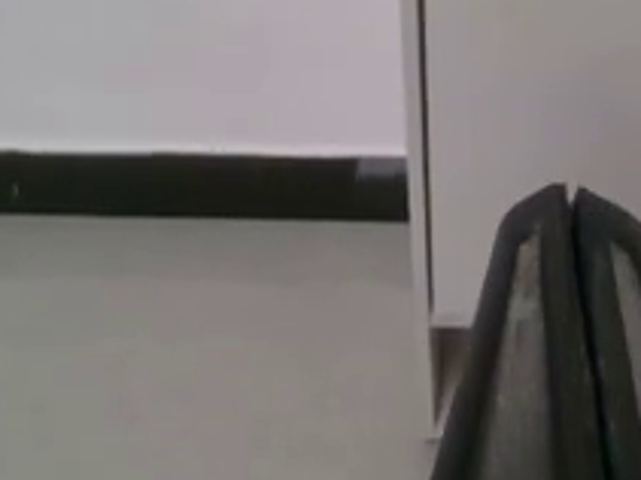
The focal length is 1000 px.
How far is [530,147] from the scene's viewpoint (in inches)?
20.38

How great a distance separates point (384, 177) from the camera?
0.844m

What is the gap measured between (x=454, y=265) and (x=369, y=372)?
20.7cm

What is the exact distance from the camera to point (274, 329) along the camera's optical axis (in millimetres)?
802

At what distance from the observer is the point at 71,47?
2.672 ft

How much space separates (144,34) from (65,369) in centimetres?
26.5

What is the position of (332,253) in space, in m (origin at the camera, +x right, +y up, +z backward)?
(0.011, -0.011, -0.850)

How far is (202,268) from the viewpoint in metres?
0.854

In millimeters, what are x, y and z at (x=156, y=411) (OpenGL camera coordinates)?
(-120, -128, -763)

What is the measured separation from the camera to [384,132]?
825 mm

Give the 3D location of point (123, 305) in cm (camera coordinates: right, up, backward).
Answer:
(-15.7, -5.3, -83.5)

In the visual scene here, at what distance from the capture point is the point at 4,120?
0.867 meters

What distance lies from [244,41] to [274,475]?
1.087ft

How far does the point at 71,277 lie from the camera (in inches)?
33.89

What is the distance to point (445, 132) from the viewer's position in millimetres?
516

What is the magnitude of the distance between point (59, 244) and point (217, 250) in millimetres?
136

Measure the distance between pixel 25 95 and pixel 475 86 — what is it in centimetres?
47.4

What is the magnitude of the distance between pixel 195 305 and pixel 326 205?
141 mm
